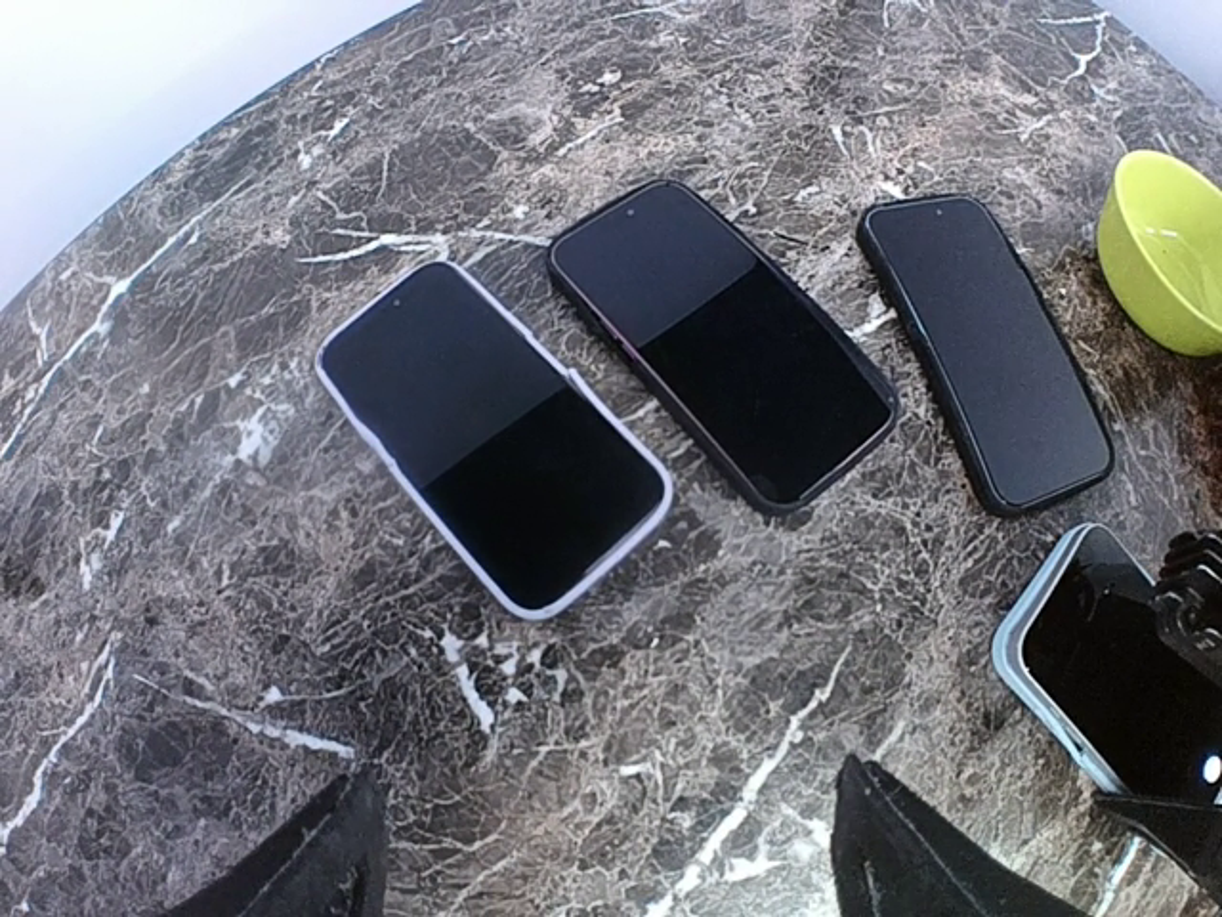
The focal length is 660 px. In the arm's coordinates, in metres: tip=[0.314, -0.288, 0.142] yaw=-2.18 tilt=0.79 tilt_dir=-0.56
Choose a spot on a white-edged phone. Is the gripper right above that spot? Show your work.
White-edged phone: pixel (537, 486)
Where the gripper would land: (627, 750)
Gap right in the picture ≈ -0.029 m
Gap up in the picture ≈ 0.094 m
Picture right, in the arm's axes = (cos(yaw), sin(yaw)) = (cos(-2.18), sin(-2.18)) = (-0.572, -0.820)
Picture up, in the arm's axes = (-sin(yaw), cos(yaw)) = (0.820, -0.572)
Move = gap right · picture right + gap up · picture up = -0.029 · (-0.572, -0.820) + 0.094 · (0.820, -0.572) = (0.094, -0.030) m
New position = tip + move = (0.314, -0.288) + (0.094, -0.030) = (0.408, -0.318) m
Length of the move = √(0.094² + (-0.030)²) = 0.099 m
Lined up (within 0.02 m)? 0.099 ≥ 0.02, so no
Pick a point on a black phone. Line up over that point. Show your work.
Black phone: pixel (739, 354)
Where the gripper would land: (627, 750)
Gap right in the picture ≈ 0.048 m
Gap up in the picture ≈ 0.144 m
Picture right, in the arm's axes = (cos(yaw), sin(yaw)) = (cos(-2.18), sin(-2.18)) = (-0.572, -0.820)
Picture up, in the arm's axes = (-sin(yaw), cos(yaw)) = (0.820, -0.572)
Move = gap right · picture right + gap up · picture up = 0.048 · (-0.572, -0.820) + 0.144 · (0.820, -0.572) = (0.091, -0.122) m
New position = tip + move = (0.314, -0.288) + (0.091, -0.122) = (0.405, -0.410) m
Length of the move = √(0.091² + (-0.122)²) = 0.152 m
Lined up before moving (within 0.02 m)? 0.152 ≥ 0.02, so no
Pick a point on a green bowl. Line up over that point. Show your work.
Green bowl: pixel (1148, 277)
Where the gripper would land: (627, 750)
Gap right in the picture ≈ 0.238 m
Gap up in the picture ≈ 0.165 m
Picture right, in the arm's axes = (cos(yaw), sin(yaw)) = (cos(-2.18), sin(-2.18)) = (-0.572, -0.820)
Picture up, in the arm's axes = (-sin(yaw), cos(yaw)) = (0.820, -0.572)
Move = gap right · picture right + gap up · picture up = 0.238 · (-0.572, -0.820) + 0.165 · (0.820, -0.572) = (-0.001, -0.290) m
New position = tip + move = (0.314, -0.288) + (-0.001, -0.290) = (0.313, -0.578) m
Length of the move = √((-0.001)² + (-0.290)²) = 0.290 m
Lined up before moving (within 0.02 m)? 0.290 ≥ 0.02, so no
